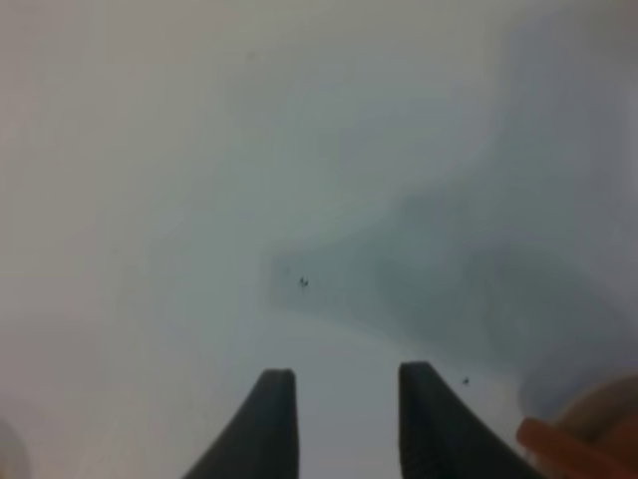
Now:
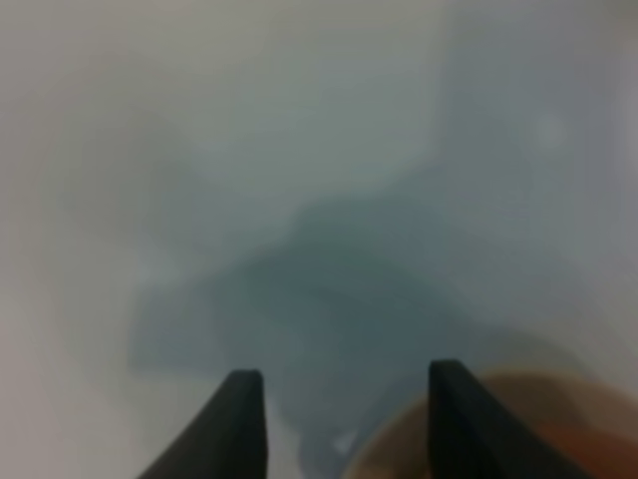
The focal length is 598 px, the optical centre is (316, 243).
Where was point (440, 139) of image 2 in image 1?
[636, 220]
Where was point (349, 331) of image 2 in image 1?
[557, 337]
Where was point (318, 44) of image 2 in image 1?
[564, 142]
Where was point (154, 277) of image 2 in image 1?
[433, 275]
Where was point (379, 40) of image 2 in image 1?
[605, 147]
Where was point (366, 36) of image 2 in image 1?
[597, 143]
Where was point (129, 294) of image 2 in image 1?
[416, 283]
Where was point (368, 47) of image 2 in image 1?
[597, 150]
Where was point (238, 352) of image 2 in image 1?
[481, 335]
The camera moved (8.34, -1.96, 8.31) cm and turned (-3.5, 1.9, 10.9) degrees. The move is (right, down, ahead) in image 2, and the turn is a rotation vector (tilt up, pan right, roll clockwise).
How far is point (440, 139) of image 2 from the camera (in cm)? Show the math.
In image 1: (636, 220)
Lens distortion: small
Corrected for the turn = (636, 220) rotated by (3.5, -1.9, -10.9) degrees = (600, 126)
Parallax in x = 600 - 440 = 160 px
Pixels from centre = 600 - 316 = 284 px
Depth = (focal length * move right - pixels from centre * move ahead) / parallax = (598 * 8.34 - 284 * 8.31) / 160 = (4987.32 - 2360.04) / 160 = 2627.28 / 160 = 16.4 cm
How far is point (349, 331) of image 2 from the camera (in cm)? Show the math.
In image 1: (557, 337)
Lens distortion: small
Corrected for the turn = (557, 337) rotated by (3.5, -1.9, -10.9) degrees = (543, 255)
Parallax in x = 543 - 349 = 194 px
Pixels from centre = 543 - 316 = 227 px
Depth = (focal length * move right - pixels from centre * move ahead) / parallax = (598 * 8.34 - 227 * 8.31) / 194 = (4987.32 - 1886.37) / 194 = 3100.95 / 194 = 16.0 cm
